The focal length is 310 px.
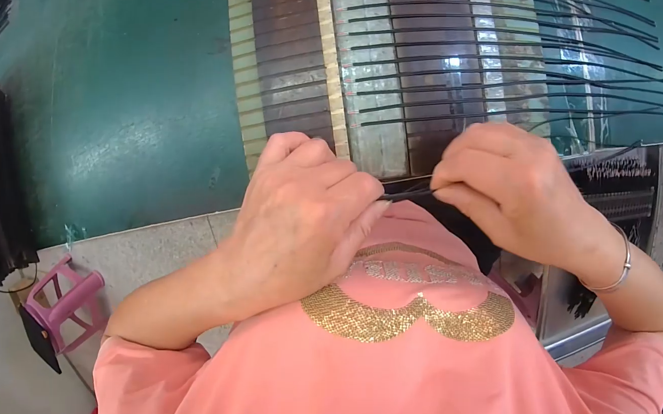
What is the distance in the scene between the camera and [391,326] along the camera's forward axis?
0.178 meters

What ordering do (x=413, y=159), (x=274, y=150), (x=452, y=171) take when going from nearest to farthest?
1. (x=452, y=171)
2. (x=274, y=150)
3. (x=413, y=159)

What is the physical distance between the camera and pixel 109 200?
0.280 metres

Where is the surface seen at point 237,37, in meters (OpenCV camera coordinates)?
(-0.081, -0.139, 0.221)

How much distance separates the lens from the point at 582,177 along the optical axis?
0.435 metres

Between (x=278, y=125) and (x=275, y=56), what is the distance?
2.18 inches

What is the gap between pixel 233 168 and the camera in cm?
25.7

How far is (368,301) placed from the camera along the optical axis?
191 millimetres

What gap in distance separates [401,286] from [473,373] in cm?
7.8

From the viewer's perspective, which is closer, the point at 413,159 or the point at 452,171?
the point at 452,171

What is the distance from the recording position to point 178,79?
0.239 meters

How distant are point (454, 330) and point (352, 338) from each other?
0.217ft

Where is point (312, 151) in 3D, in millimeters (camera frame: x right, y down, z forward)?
(-13, -36, 200)

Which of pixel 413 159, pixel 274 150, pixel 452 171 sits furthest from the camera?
pixel 413 159

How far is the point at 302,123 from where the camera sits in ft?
0.767

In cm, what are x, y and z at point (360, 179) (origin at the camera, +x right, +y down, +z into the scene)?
(1.7, -1.7, 18.5)

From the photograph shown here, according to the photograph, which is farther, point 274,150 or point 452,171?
point 274,150

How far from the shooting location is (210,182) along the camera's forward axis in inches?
10.33

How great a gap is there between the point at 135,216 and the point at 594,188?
71.1cm

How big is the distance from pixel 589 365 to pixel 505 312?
0.459 feet

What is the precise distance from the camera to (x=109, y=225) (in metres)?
0.289

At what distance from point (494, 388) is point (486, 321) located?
47mm
